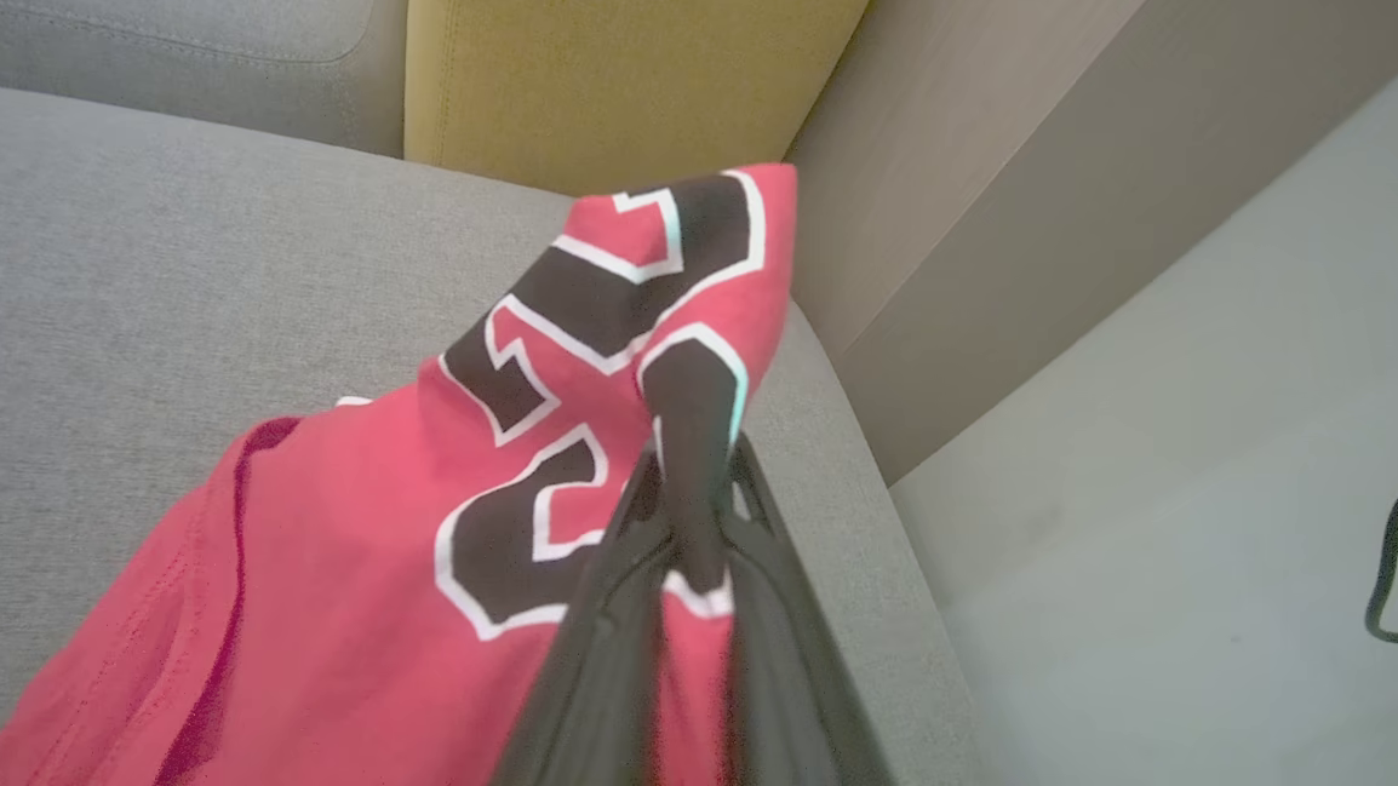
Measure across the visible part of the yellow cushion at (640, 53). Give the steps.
Real size ~ 31.5 cm
Edges: (407, 53), (838, 53)
Size in the image = 838 - 407 = 431 px
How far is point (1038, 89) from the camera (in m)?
0.34
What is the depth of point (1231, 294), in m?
0.43
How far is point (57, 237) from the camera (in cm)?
23.1
